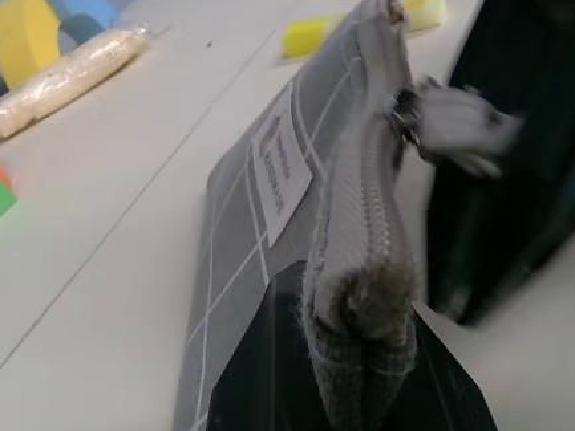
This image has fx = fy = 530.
What's the depth to the small white label seen at (x=279, y=165) (cm)? 15.5 cm.
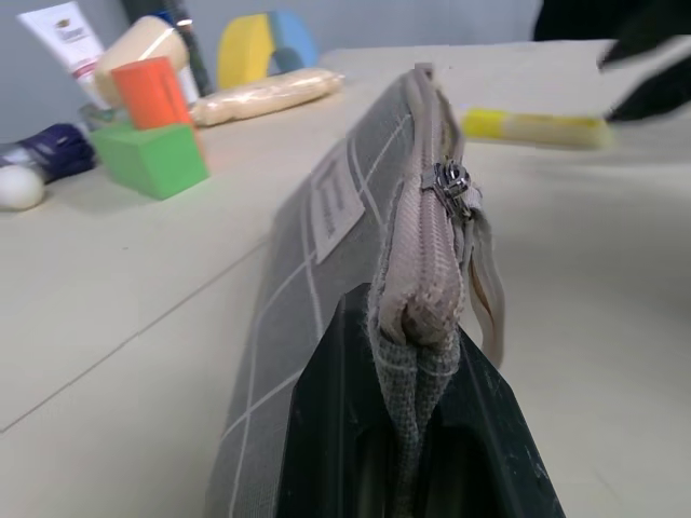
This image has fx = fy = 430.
What's the depth to the white label seen at (x=336, y=194) (cm)? 16.5 cm.
